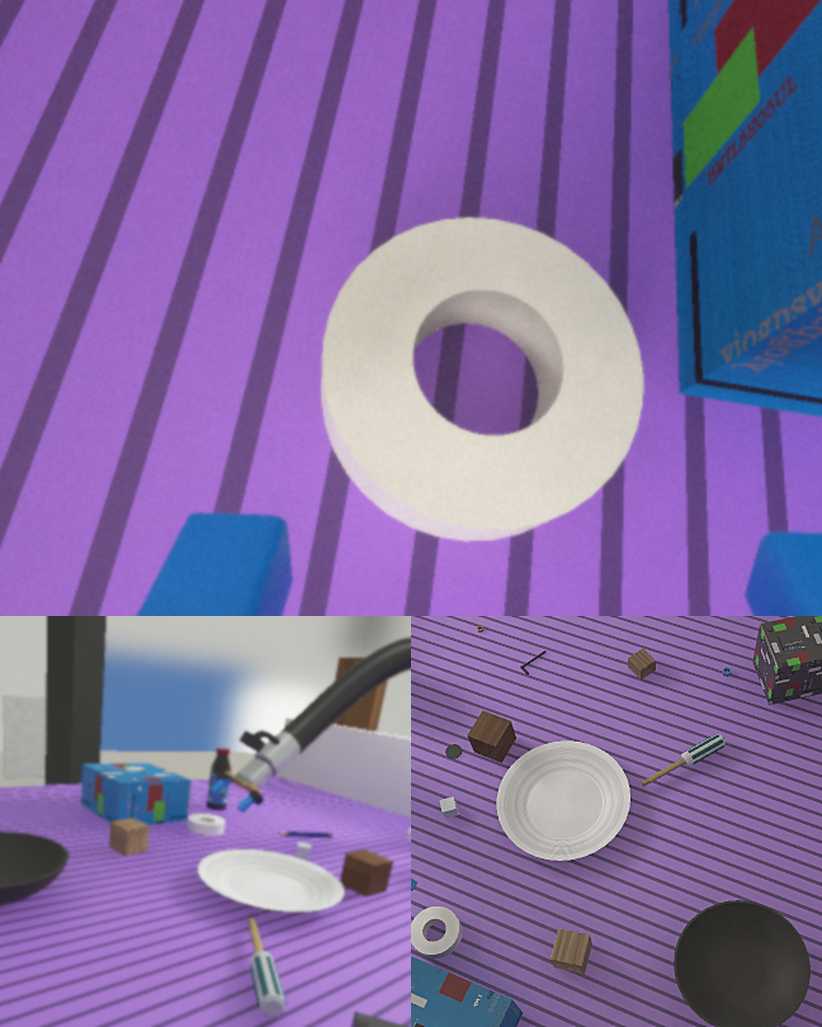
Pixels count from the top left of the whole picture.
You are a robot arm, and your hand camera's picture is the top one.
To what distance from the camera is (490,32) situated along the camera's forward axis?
211mm

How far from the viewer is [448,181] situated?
188mm

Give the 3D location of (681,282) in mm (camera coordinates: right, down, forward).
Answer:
(70, -7, 180)

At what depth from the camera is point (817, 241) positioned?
0.12 m

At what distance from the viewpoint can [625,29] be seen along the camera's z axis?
0.22 meters

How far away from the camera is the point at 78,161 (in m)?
0.18

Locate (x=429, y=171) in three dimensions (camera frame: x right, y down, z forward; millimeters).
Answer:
(5, -36, 189)

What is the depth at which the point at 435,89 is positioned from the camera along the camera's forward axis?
0.20 m

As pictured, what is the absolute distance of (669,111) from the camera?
20.8cm

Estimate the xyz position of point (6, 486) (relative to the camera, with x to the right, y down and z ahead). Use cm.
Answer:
(-7.7, 3.4, 14.7)

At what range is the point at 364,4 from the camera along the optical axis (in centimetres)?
20.9

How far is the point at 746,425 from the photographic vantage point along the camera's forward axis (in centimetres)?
17.0
